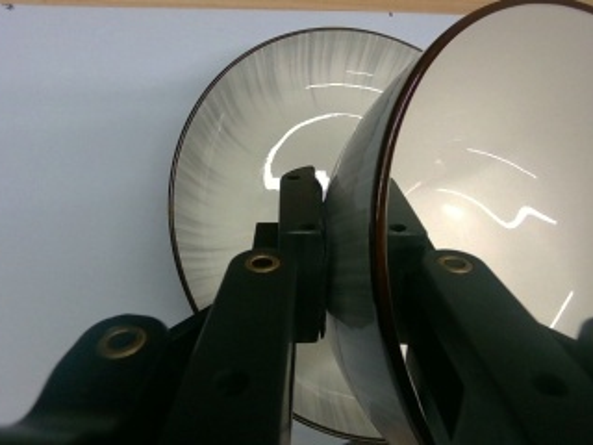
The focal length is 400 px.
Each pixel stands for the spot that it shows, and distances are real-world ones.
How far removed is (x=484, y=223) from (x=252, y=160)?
0.333 ft

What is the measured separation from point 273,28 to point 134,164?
0.351ft

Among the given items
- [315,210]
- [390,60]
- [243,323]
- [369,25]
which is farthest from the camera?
[369,25]

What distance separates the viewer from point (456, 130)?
134 millimetres

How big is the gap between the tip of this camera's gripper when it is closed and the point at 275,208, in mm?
80

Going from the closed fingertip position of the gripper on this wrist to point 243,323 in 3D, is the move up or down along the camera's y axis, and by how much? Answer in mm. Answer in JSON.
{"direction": "down", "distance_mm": 20}

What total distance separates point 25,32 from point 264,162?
0.386ft

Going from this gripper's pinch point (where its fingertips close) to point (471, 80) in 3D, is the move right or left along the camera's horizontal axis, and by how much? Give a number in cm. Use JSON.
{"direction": "right", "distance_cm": 4.4}

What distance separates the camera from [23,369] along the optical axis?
144 mm

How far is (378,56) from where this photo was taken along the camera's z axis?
7.82 inches

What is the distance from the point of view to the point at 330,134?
0.664 ft

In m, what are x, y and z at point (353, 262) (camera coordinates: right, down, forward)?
(0.011, 0.008, 0.081)

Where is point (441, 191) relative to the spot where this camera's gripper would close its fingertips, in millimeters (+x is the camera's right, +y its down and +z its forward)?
(47, -7, 42)

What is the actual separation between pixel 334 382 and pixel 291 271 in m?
0.109

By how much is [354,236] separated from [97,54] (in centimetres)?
16.5

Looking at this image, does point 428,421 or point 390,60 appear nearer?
point 428,421

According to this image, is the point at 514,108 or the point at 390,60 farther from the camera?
the point at 390,60

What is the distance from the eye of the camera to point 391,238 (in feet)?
0.263

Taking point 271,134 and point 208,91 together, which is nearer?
point 208,91

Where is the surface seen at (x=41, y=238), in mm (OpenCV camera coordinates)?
(-99, 6, 157)

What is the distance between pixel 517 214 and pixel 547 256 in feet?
0.067

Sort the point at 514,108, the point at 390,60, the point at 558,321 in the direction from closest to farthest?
1. the point at 514,108
2. the point at 558,321
3. the point at 390,60

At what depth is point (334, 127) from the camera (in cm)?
20.3

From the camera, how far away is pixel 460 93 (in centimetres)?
12.1

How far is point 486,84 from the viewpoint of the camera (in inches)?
4.69

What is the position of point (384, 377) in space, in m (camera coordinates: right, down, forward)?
(0.016, 0.029, 0.074)

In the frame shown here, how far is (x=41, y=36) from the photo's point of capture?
0.179 m
